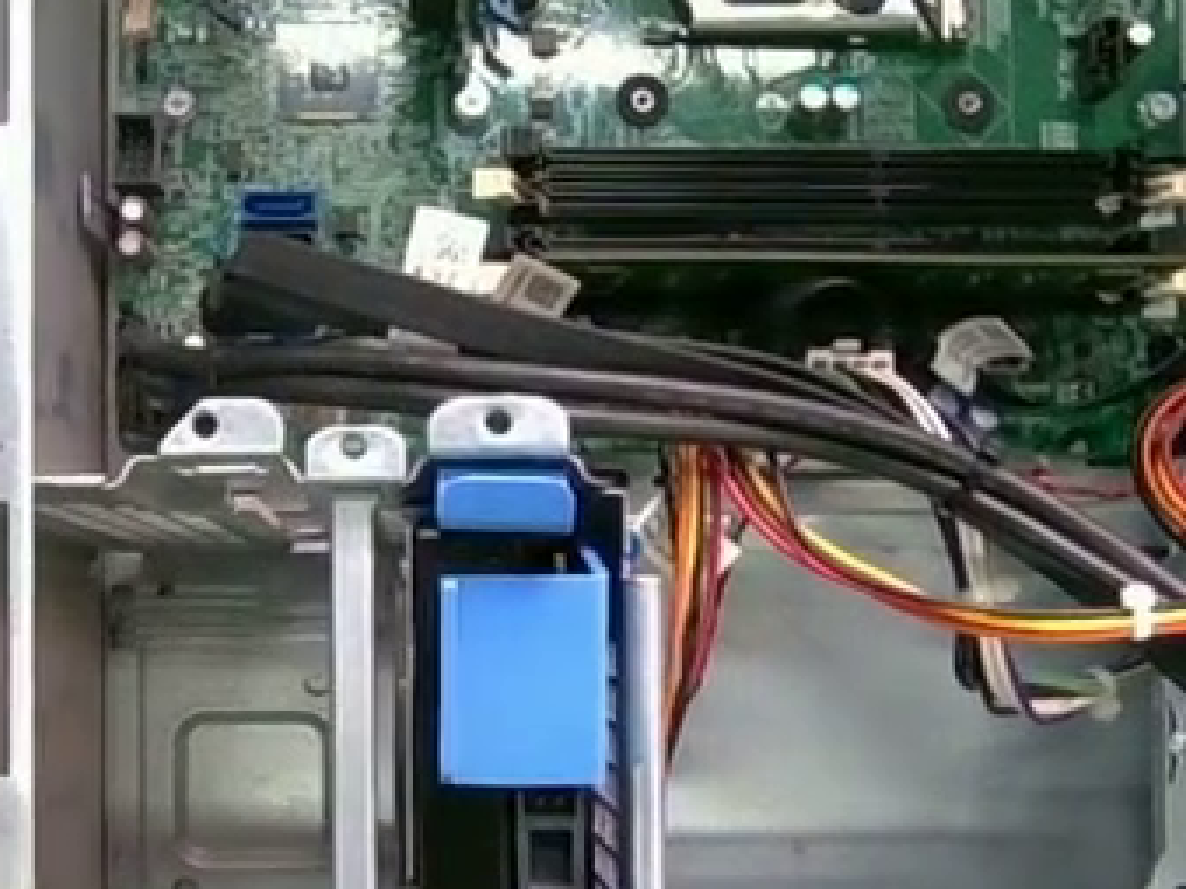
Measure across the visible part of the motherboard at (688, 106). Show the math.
Real size ≈ 24.3 cm
Endpoints: (117, 106), (1180, 106)
Size in the image = 1180 − 117 = 1063 px
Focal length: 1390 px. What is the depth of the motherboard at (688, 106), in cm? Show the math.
Distance from the camera = focal length × real size ÷ size in the image = 1390 × 24.3 ÷ 1063 = 31.8 cm
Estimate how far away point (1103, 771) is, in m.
0.330
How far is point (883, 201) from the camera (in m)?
0.307
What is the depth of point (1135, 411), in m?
0.315
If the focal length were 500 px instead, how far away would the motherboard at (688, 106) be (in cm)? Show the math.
Distance from the camera = focal length × real size ÷ size in the image = 500 × 24.3 ÷ 1063 = 11.4 cm
